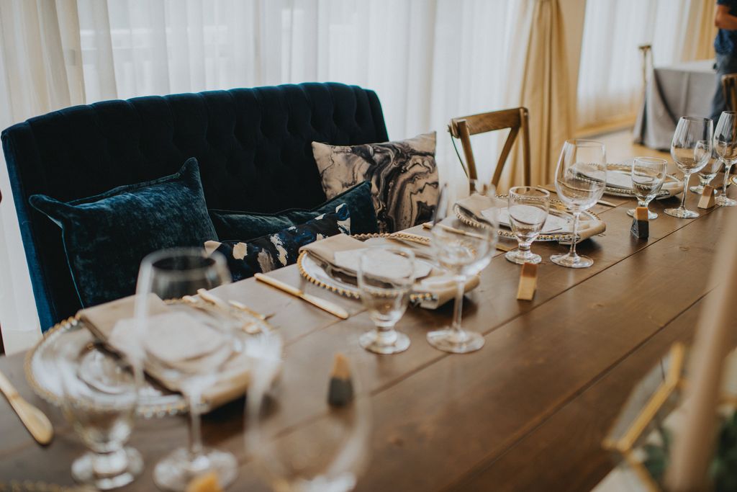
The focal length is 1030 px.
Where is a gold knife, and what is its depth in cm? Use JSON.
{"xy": [304, 297], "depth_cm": 160.4}
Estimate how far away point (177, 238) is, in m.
2.05
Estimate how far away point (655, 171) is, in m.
1.96
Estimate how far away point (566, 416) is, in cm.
132.8
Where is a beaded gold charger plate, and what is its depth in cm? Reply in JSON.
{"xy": [52, 385], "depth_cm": 134.0}
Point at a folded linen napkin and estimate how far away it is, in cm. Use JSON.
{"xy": [421, 286], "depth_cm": 160.2}
